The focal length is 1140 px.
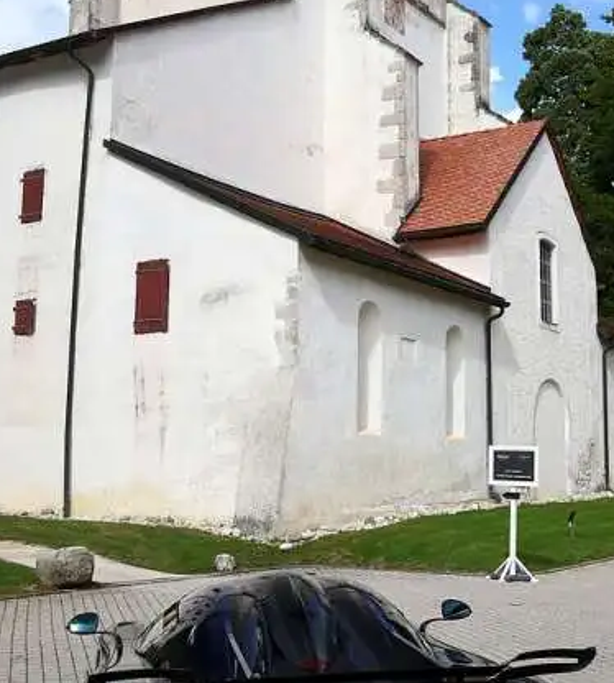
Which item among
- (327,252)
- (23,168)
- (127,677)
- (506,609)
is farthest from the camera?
(23,168)

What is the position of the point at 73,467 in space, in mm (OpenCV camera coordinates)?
(-4777, 2572, 23823)

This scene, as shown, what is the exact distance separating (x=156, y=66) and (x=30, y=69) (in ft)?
9.45

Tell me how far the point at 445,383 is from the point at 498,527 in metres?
5.76

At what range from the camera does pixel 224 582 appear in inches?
218

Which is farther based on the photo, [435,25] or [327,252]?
[435,25]

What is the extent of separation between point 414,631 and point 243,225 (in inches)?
693

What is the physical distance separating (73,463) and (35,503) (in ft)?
4.22

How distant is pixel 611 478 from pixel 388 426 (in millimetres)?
12995

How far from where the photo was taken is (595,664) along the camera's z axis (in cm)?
991

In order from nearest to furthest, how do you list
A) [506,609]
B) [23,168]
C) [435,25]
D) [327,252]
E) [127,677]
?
[127,677]
[506,609]
[327,252]
[23,168]
[435,25]

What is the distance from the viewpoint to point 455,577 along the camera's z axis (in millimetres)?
17468

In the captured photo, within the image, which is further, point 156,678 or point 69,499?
point 69,499

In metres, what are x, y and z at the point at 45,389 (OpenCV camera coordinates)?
(-5.54, 1.02, 24.67)

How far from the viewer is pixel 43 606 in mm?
14200

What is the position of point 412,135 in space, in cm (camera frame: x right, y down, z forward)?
(280, -544, 2977)

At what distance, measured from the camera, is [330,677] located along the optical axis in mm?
4136

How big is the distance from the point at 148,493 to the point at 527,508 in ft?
29.9

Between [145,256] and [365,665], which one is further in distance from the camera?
[145,256]

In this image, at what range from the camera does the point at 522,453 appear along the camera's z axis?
56.1 ft

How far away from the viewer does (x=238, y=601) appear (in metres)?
5.03

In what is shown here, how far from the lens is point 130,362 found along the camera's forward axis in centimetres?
2326

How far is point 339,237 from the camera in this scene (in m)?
25.3
